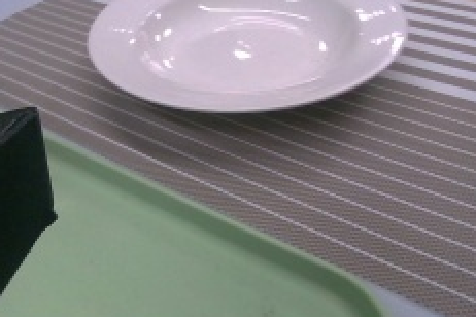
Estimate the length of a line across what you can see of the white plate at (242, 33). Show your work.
True size ~ 20.5 cm
Edge pixels: (89, 36), (404, 36)
Size in pixels = 404 - 89 = 315 px
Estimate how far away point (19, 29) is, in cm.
39.2
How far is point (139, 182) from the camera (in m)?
0.226
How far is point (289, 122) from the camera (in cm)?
27.5
